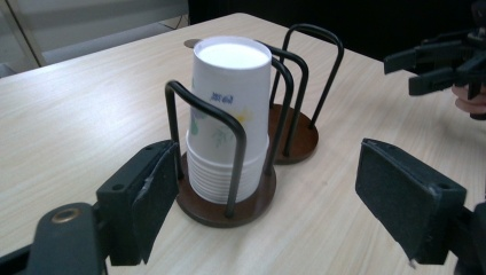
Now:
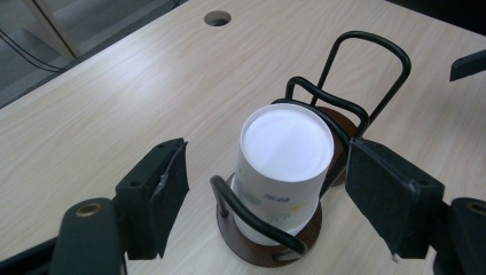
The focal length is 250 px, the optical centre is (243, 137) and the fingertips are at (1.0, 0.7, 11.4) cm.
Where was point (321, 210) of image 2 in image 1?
[275, 178]
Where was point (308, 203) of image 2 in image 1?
[255, 118]
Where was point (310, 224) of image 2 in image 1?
[263, 178]
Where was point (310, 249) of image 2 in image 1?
[263, 212]
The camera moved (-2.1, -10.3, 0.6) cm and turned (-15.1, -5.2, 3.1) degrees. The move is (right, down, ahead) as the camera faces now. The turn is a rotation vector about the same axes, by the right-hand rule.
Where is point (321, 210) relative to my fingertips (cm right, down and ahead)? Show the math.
In image 1: (275, 178)
Lens distortion: small
Corrected for the turn = (275, 178) rotated by (15.1, 5.2, -3.1) degrees = (299, 109)
Parallax in y = 109 - 210 = -101 px
Pixels from centre = 109 - 137 = -28 px
Depth = (focal length * move down - pixels from centre * move ahead) / parallax = (250 * (-10.3) - (-28) * 0.6) / (-101) = (-2575 - (-16.8)) / (-101) = -2558.2 / (-101) = 25.3 cm
Right of the camera = (x - centre x) * depth / focal length = (321 - 243) * 25.3 / 250 = 7.9 cm
Down from the camera = (y - centre y) * depth / focal length = (210 - 137) * 25.3 / 250 = 7.4 cm
Offset = (right, down, depth) - fingertips = (7.9, 7.4, 25.3) - (1.0, 0.7, 11.4) = (6.9, 6.7, 13.9) cm
Is that point where the fingertips would close? no
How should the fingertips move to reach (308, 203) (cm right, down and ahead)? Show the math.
In image 1: (255, 118)
Lens distortion: small
Corrected for the turn = (255, 118) rotated by (15.1, 5.2, -3.1) degrees = (276, 47)
Parallax in y = 47 - 203 = -156 px
Pixels from centre = 47 - 137 = -90 px
Depth = (focal length * move down - pixels from centre * move ahead) / parallax = (250 * (-10.3) - (-90) * 0.6) / (-156) = (-2575 - (-54)) / (-156) = -2521 / (-156) = 16.2 cm
Right of the camera = (x - centre x) * depth / focal length = (308 - 243) * 16.2 / 250 = 4.2 cm
Down from the camera = (y - centre y) * depth / focal length = (203 - 137) * 16.2 / 250 = 4.3 cm
Offset = (right, down, depth) - fingertips = (4.2, 4.3, 16.2) - (1.0, 0.7, 11.4) = (3.2, 3.6, 4.8) cm
Is that point where the fingertips would close? no
